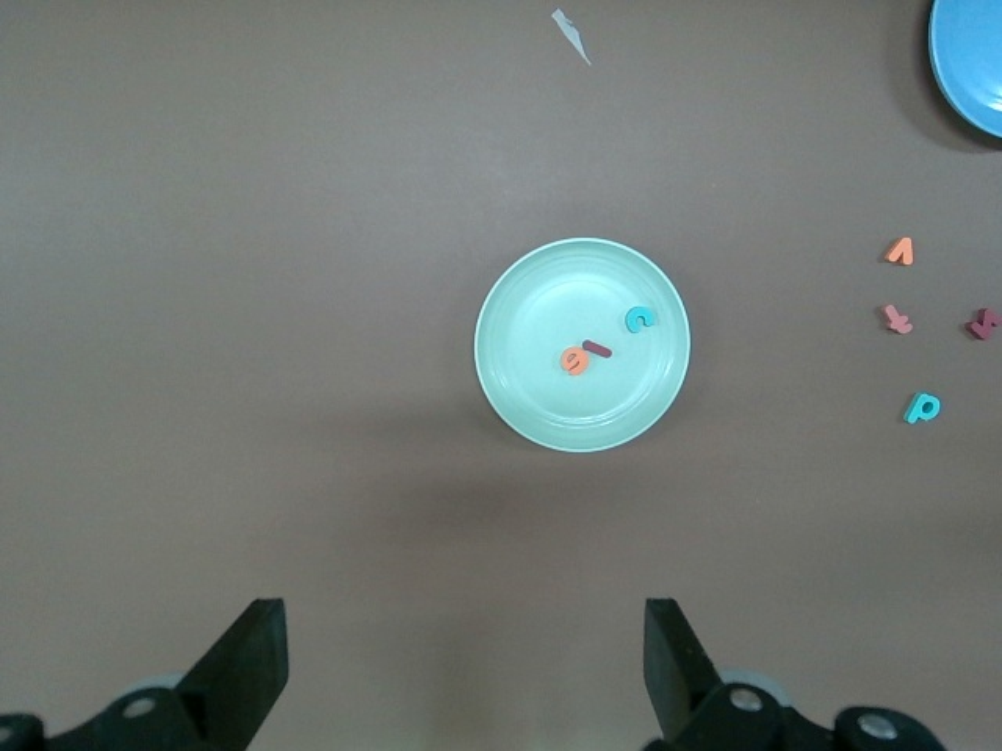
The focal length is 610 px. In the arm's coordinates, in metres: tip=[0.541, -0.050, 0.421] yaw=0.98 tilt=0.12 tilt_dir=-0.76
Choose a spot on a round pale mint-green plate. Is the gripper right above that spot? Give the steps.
Round pale mint-green plate: pixel (569, 293)
Spot straight below the gripper: (503, 357)
Offset right in the image: about 0.062 m
Offset up in the image: about 0.058 m
Image right, in the arm's axes = (cos(yaw), sin(yaw)) = (cos(0.98), sin(0.98)) = (0.557, 0.830)
Image up, in the arm's axes = (-sin(yaw), cos(yaw)) = (-0.830, 0.557)
Move = offset right * image right + offset up * image up = 0.062 * (0.557, 0.830) + 0.058 * (-0.830, 0.557) = (-0.014, 0.084) m
Goal = tip + move = (0.541, -0.050) + (-0.014, 0.084) = (0.527, 0.034) m
Distance to move = sqrt((-0.014)^2 + 0.084^2) = 0.085 m
Lined up (within 0.02 m)? 0.085 >= 0.02, so no
